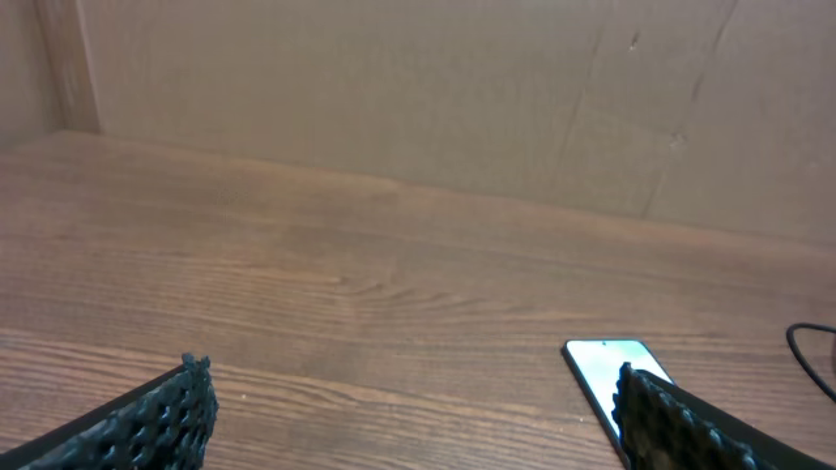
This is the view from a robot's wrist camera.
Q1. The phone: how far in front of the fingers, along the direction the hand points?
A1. Estimated 19.5 centimeters.

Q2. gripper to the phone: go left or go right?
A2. Right!

